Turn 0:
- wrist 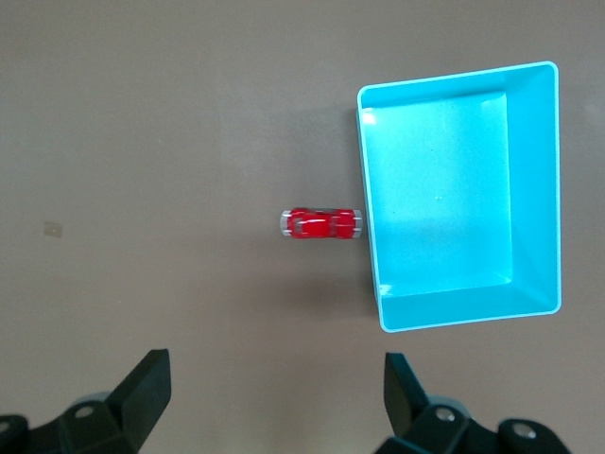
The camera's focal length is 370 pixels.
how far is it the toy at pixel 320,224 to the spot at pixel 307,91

~198 mm.

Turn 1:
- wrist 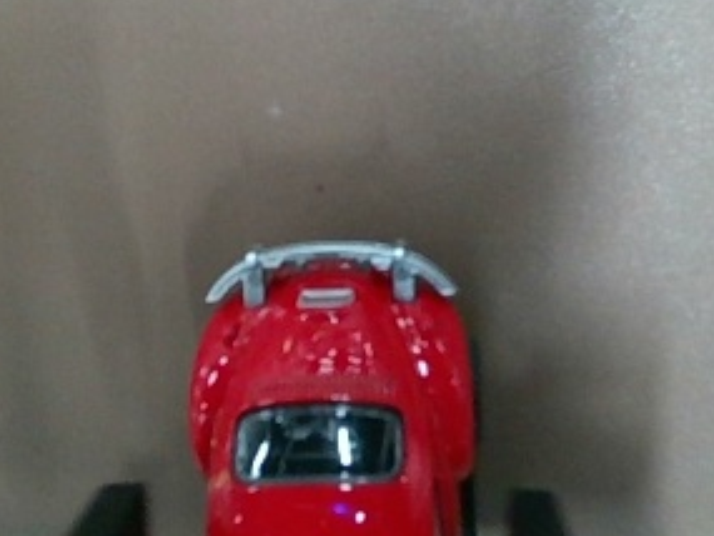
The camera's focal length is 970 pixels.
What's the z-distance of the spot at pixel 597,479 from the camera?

~171 mm.

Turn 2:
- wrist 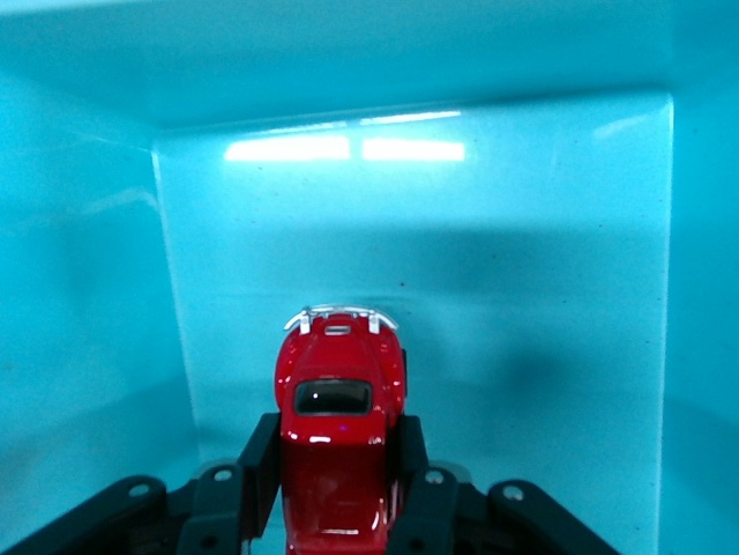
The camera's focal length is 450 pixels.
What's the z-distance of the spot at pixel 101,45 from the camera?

~107 mm.

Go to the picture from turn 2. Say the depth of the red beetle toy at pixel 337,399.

~137 mm.

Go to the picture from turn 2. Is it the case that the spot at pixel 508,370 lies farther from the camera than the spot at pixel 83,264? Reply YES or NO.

YES.

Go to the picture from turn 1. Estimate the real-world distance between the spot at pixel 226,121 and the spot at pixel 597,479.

~89 mm.

